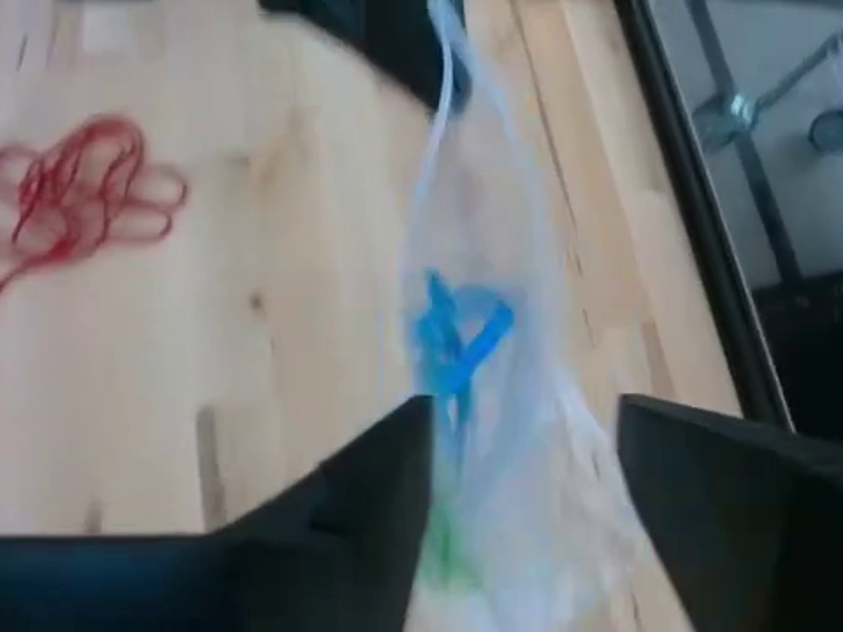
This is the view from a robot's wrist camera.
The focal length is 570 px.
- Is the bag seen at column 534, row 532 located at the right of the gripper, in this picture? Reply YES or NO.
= YES
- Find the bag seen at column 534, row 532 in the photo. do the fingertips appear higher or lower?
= higher
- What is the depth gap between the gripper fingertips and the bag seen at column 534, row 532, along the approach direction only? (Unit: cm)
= 17.9
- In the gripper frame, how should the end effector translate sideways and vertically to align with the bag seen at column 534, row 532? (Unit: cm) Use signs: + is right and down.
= (2.8, 18.4)
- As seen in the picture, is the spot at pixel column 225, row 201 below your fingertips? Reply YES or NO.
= NO
